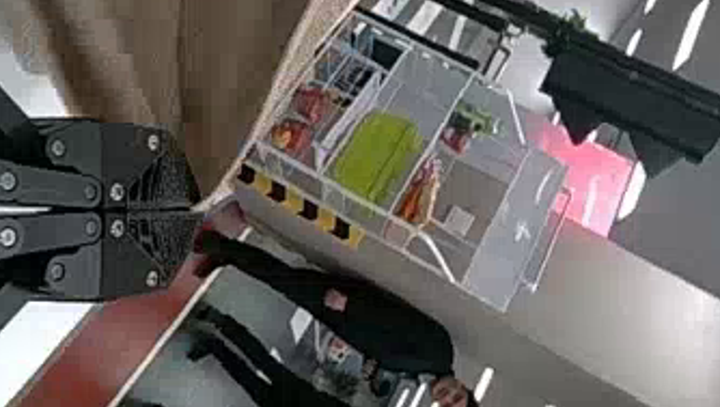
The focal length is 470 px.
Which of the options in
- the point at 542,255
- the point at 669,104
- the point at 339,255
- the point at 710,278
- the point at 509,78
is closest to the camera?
the point at 669,104

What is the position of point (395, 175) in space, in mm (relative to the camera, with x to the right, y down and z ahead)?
(133, -105, 1767)

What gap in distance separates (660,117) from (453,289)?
113.7 centimetres

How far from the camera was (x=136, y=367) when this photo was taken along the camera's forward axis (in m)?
2.726

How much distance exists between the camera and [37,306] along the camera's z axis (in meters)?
0.410

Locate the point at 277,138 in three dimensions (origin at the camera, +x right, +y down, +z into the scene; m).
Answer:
(-0.305, -0.238, 1.723)

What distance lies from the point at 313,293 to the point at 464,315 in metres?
0.816

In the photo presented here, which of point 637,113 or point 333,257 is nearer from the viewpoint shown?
point 637,113

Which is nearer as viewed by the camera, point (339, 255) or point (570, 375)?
point (570, 375)

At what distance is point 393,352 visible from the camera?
98.31 inches

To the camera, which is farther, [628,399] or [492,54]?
[492,54]

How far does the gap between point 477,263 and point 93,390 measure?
2.053 meters

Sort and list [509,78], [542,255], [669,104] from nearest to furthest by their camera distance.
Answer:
[669,104] → [542,255] → [509,78]

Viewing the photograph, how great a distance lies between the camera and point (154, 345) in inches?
109.02

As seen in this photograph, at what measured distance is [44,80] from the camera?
0.996 feet

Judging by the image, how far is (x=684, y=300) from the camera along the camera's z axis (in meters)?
2.278

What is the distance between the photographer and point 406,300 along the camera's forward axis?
261.8 centimetres

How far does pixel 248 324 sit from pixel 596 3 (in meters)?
9.690

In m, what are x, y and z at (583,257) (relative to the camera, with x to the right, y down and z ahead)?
(1.113, 0.269, 2.333)

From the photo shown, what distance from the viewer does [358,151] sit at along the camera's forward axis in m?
1.715

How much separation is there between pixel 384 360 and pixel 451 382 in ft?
1.313

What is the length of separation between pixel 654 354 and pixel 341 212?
5.248ft

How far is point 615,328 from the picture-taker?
2.181m
